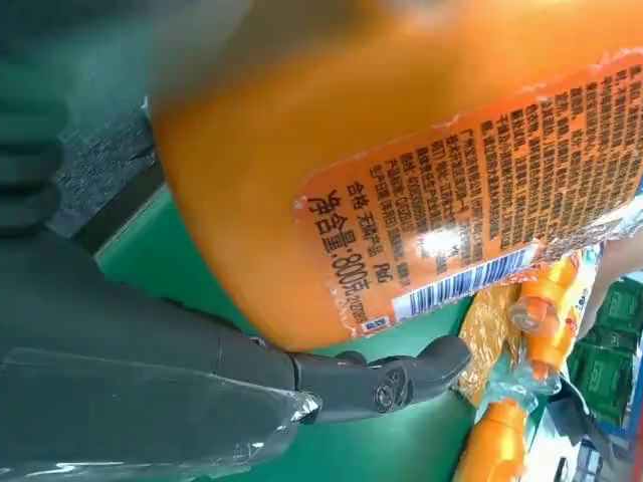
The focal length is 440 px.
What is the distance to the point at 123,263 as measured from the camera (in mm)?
200

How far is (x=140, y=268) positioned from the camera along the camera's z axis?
0.206 meters

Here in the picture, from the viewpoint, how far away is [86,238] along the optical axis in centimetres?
19.6

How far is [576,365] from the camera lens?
7.822ft

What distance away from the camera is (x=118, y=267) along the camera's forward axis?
199 millimetres

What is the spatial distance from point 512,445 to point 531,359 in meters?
0.151

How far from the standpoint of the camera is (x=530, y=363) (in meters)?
0.585

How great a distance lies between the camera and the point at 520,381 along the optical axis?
591 mm

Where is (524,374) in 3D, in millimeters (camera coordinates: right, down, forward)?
(288, 189, 591)

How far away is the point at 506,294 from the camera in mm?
552

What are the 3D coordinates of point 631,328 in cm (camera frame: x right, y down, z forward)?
(180.4, 51.2, 237.6)

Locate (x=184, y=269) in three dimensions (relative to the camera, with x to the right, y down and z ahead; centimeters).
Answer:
(-6.8, 1.4, 22.2)

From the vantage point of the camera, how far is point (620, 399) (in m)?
2.195

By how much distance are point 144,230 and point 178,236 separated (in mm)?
18
